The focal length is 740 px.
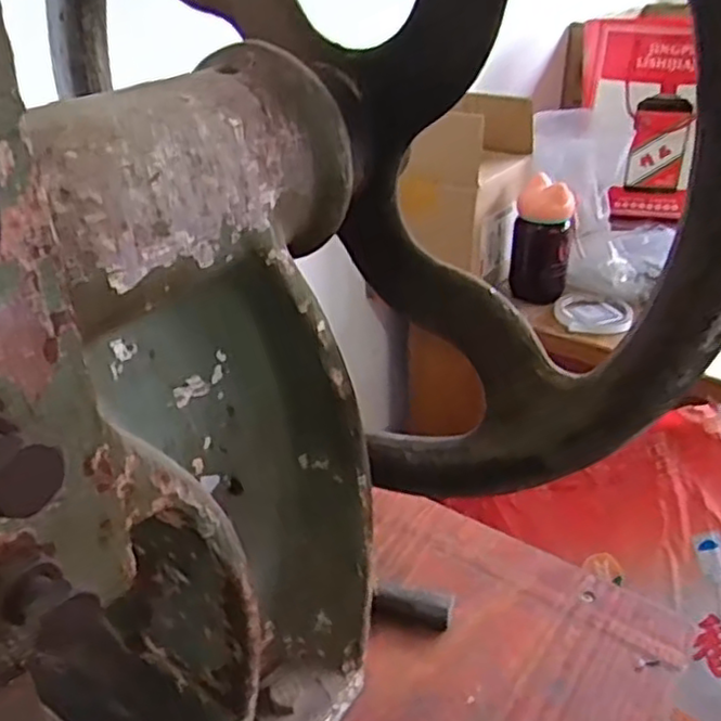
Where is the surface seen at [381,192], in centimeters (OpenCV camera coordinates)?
(1.0, -8.5, 37.3)

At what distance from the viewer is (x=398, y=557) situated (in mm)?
565

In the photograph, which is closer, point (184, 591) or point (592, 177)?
point (184, 591)

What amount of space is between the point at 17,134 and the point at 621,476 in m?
0.716

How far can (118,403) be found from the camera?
30.5 cm

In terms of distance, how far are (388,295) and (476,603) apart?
247mm

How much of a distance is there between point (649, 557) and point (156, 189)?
2.275ft

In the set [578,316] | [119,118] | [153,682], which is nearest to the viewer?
[119,118]

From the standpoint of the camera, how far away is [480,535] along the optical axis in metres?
0.574

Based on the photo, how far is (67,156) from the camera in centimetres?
23.4

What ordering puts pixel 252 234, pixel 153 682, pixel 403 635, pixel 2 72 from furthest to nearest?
pixel 403 635
pixel 153 682
pixel 252 234
pixel 2 72

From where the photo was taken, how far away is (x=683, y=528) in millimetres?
771

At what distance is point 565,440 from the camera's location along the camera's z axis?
0.354m

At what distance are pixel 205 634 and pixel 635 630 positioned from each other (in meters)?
0.305

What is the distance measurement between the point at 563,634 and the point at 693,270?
0.305 m

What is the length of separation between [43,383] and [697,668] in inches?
29.86

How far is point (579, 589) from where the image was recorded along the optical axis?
1.748 feet

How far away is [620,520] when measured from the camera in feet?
2.535

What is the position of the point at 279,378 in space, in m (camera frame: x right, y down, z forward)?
(-0.042, 0.010, 0.384)

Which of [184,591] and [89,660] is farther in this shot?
[89,660]

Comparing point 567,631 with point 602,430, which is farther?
point 567,631

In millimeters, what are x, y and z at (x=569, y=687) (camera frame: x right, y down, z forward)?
(131, 206, 461)

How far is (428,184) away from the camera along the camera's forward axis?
86.7 cm
